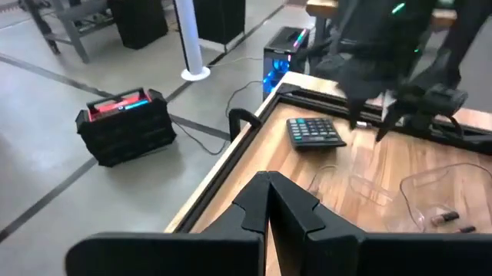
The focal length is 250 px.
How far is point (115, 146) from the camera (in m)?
1.739
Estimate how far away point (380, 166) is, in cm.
56.8
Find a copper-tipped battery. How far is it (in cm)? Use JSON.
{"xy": [440, 219], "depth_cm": 46.8}
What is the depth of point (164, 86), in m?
2.687
